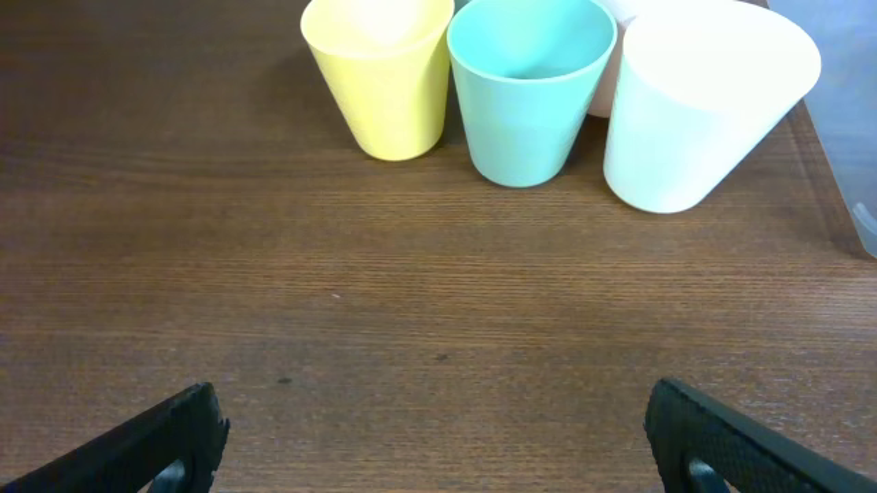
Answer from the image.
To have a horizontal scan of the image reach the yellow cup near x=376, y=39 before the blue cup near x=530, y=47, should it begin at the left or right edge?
left
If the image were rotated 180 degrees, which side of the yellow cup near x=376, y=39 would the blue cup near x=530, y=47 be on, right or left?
left
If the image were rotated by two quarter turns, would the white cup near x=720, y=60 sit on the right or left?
left
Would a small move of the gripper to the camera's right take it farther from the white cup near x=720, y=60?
no
